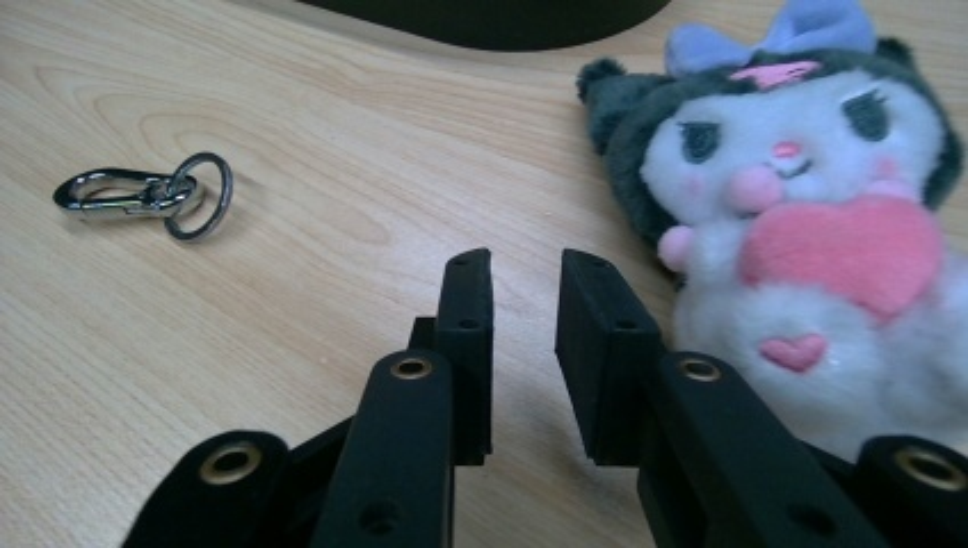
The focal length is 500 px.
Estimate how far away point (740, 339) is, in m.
0.09
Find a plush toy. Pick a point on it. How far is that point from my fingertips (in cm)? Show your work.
Where the fingertips would meet: pixel (522, 302), depth: about 11.2 cm
Plush toy: pixel (800, 229), depth: about 8.5 cm
Ahead = object depth - fingertip depth = 8.5 - 11.2 = -2.7 cm
Right of the fingertips: about 4.6 cm
Down from the fingertips: about -1.4 cm
Straight-line distance = sqrt(ahead^2 + right^2 + down^2) = sqrt((-2.7)^2 + 4.6^2 + (-1.4)^2) = 5.5 cm
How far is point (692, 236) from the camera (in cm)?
10.4
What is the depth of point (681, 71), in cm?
12.8
